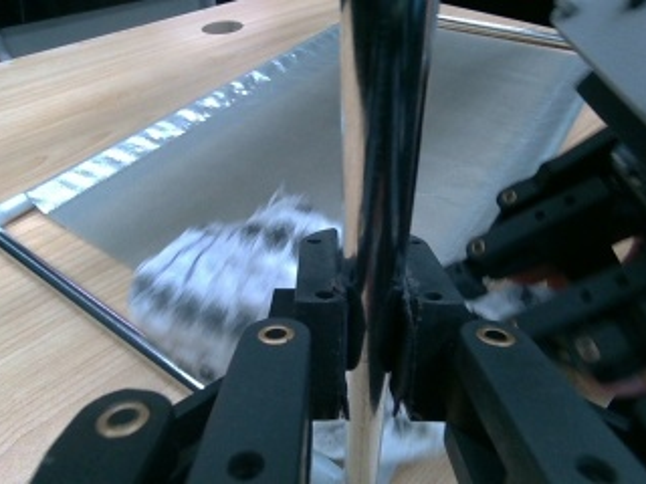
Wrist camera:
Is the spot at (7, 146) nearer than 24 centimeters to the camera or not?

nope

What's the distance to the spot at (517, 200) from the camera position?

approx. 16.0 centimeters

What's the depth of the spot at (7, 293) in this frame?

approx. 22.4 centimeters

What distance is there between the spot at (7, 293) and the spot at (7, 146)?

approx. 17.2 centimeters

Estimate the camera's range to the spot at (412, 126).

approx. 6.8 centimeters

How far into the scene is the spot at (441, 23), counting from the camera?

approx. 51.2 centimeters

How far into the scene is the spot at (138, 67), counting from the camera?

approx. 44.5 centimeters

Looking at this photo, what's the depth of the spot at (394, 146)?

approx. 6.9 centimeters

